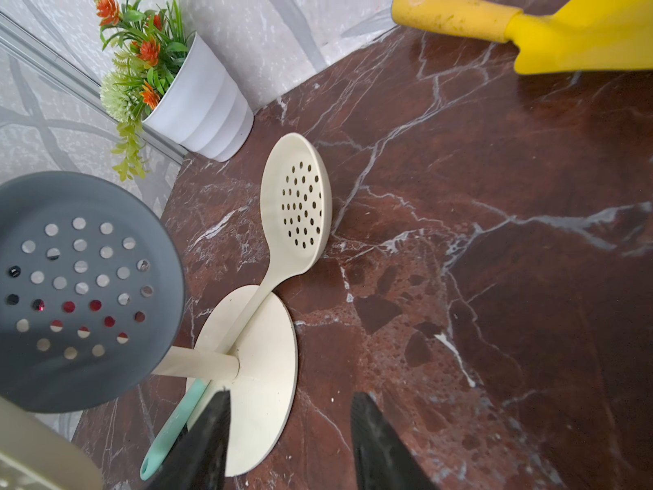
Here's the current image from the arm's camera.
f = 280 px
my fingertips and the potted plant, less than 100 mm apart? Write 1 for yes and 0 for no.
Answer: 0
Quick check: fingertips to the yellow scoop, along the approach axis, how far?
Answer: 112 mm.
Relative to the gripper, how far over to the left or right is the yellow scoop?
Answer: Right 159 mm.
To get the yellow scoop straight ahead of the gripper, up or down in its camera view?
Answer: Up.
